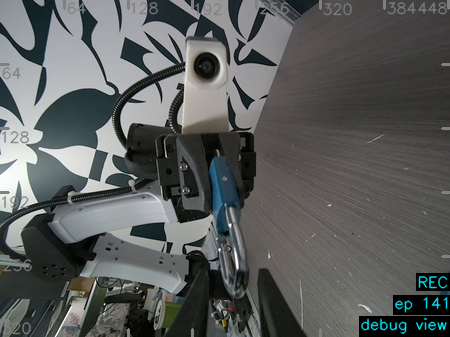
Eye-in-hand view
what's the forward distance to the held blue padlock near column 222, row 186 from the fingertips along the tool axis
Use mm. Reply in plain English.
Something like 31mm.
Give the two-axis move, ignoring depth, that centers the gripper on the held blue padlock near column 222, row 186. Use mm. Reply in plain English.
5mm to the left and 31mm up in the gripper frame.
